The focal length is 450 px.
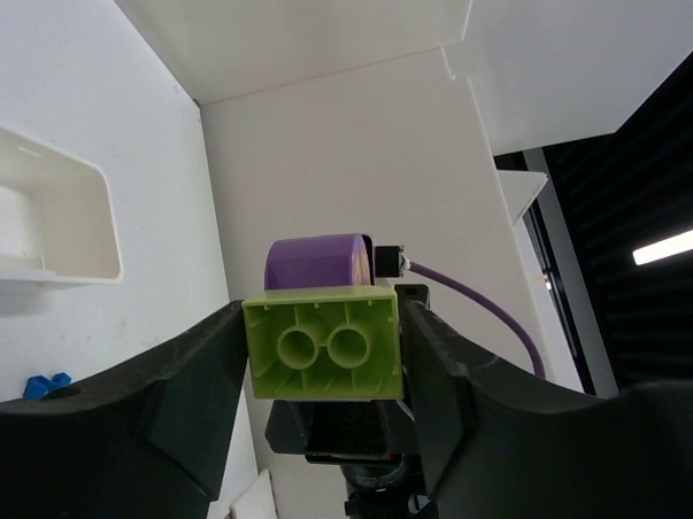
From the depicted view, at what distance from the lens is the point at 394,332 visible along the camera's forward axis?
130 mm

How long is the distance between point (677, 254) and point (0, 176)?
3.281 meters

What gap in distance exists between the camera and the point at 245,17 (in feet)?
2.339

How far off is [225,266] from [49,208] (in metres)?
0.496

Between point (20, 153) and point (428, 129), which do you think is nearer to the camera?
point (20, 153)

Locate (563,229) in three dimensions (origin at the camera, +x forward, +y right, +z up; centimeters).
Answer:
(370.2, 180.4, 25.3)

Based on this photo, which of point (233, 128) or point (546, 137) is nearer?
point (233, 128)

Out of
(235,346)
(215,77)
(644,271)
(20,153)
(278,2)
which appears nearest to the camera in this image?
(235,346)

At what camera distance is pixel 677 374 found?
2.921m

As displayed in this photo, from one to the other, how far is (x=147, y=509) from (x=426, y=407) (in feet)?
0.214

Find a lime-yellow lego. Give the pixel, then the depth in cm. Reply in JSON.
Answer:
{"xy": [322, 348], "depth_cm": 13.5}

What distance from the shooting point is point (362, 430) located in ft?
0.749

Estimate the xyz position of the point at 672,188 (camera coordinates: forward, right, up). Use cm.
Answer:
(265.6, 196.0, 42.4)

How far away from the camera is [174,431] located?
0.083 meters

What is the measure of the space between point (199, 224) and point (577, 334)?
3.576 meters

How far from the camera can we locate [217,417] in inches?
4.36

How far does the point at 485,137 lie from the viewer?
0.869 metres

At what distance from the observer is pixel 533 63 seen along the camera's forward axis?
3.343ft
